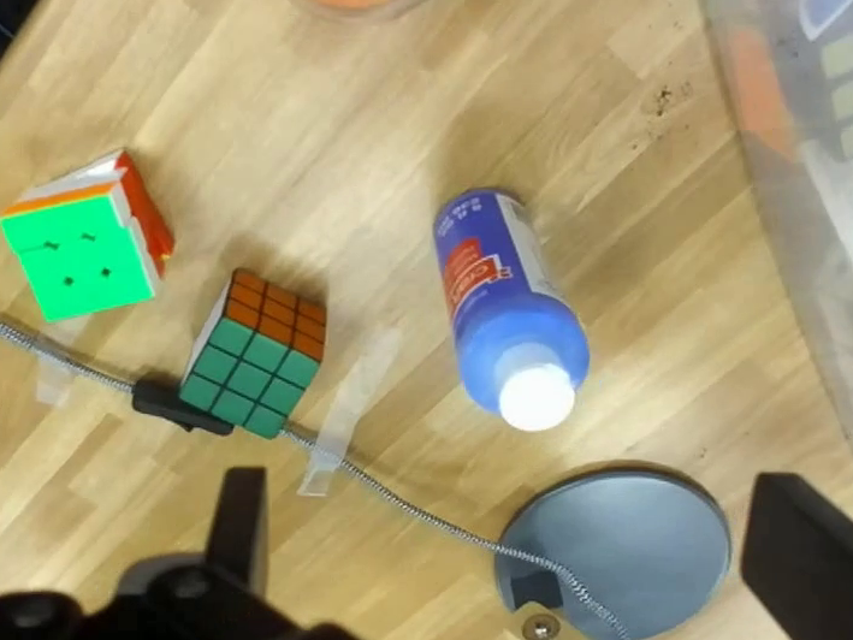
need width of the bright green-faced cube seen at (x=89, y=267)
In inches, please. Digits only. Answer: 2.3
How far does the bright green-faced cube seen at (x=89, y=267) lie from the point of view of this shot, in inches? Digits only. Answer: 16.1
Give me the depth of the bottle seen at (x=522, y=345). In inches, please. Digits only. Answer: 12.7
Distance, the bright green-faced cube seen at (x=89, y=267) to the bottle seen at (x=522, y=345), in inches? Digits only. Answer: 8.2
